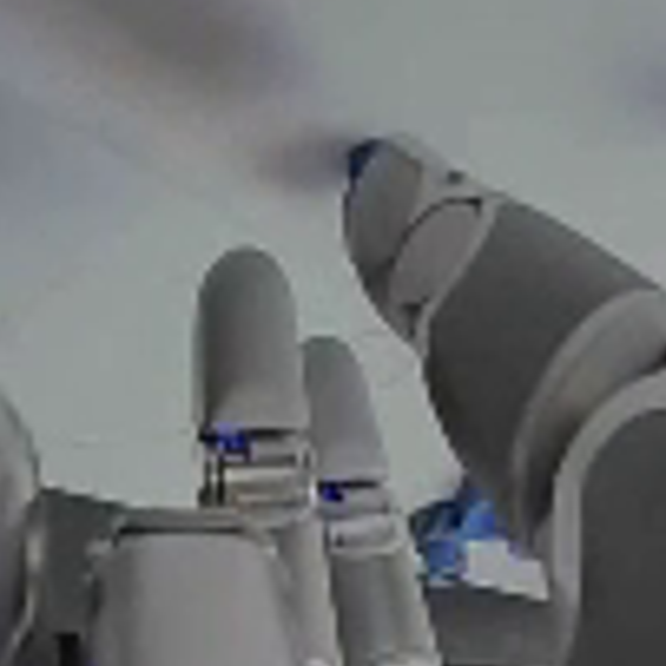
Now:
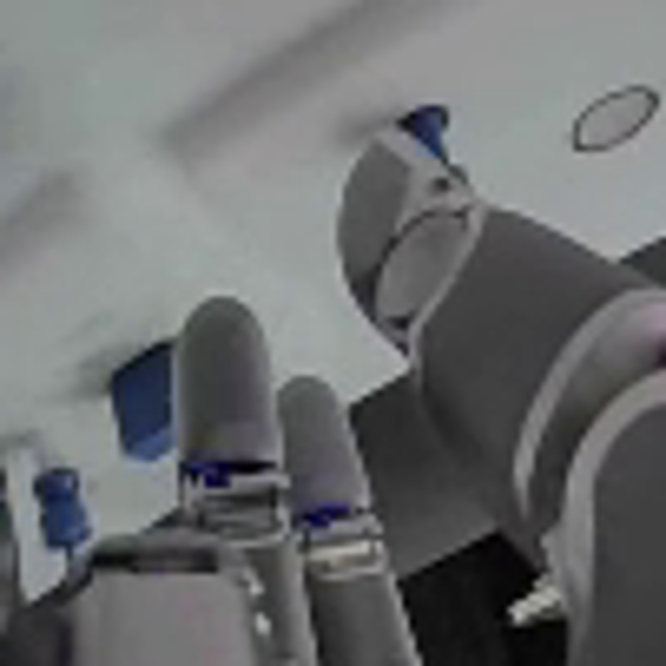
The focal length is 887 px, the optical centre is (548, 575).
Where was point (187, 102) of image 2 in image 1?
out of view
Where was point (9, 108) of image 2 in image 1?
out of view
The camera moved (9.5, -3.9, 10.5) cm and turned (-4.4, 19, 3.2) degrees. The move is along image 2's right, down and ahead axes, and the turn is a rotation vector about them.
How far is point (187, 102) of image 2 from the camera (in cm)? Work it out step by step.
Same point in image 1: out of view, so can't triangulate
Estimated depth ≈ 13.5 cm
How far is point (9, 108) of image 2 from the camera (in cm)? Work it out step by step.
Same point in image 1: out of view, so can't triangulate
Estimated depth ≈ 11.6 cm
